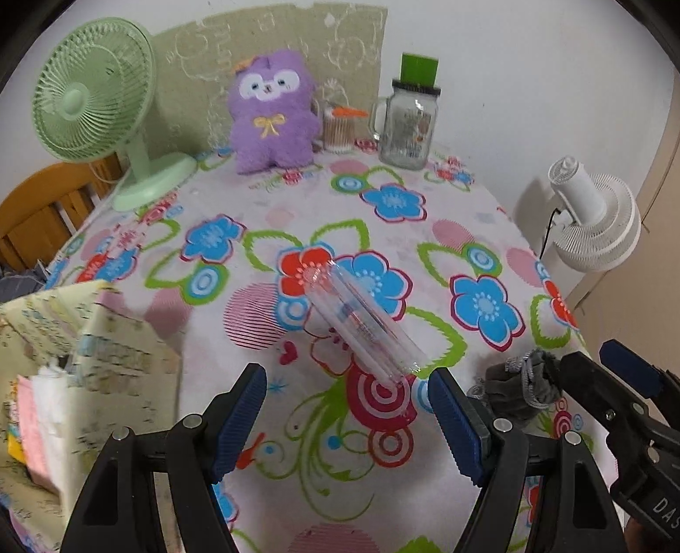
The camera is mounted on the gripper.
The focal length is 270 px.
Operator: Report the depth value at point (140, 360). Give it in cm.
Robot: The depth is 11.9 cm.
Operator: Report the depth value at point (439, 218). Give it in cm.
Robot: The depth is 30.8 cm.
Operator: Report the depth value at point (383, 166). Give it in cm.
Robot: The depth is 39.3 cm.
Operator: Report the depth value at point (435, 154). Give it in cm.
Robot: The depth is 45.4 cm.
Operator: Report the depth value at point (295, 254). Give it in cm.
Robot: The depth is 25.4 cm.
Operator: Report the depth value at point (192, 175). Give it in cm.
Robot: The depth is 37.8 cm.
